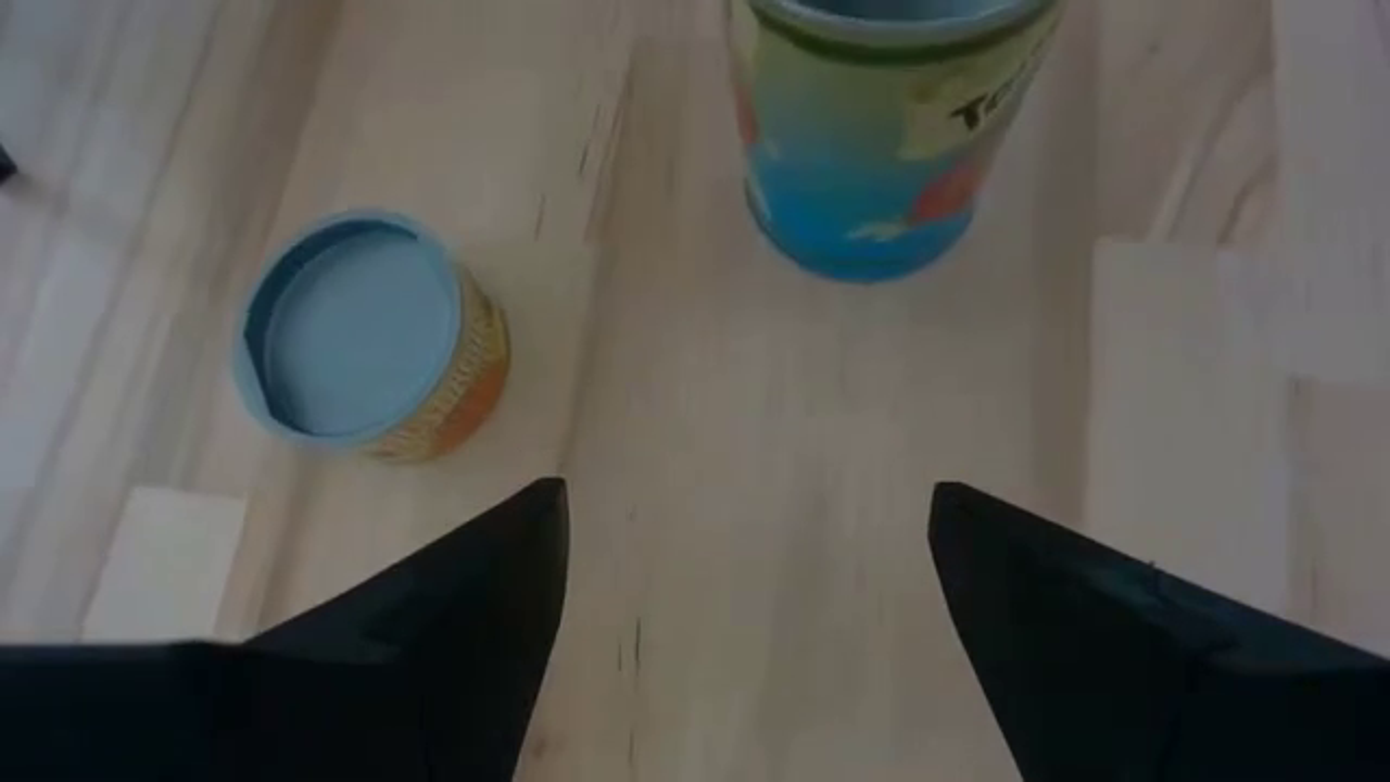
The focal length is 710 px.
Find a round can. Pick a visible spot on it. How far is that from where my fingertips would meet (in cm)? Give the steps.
Where the fingertips would meet: pixel (765, 521), depth ≈ 11.0 cm
Round can: pixel (370, 355), depth ≈ 18.3 cm
Forward = object depth − fingertip depth = 18.3 − 11.0 = 7.3 cm
Right of the fingertips ≈ -9.6 cm
Down from the fingertips ≈ -3.0 cm
Distance = √(forward² + right² + down²) = √(7.3² + (-9.6)² + (-3.0)²) = 12.4 cm
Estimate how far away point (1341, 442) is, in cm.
17.2
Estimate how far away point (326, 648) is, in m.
0.057
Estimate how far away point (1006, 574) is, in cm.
8.5
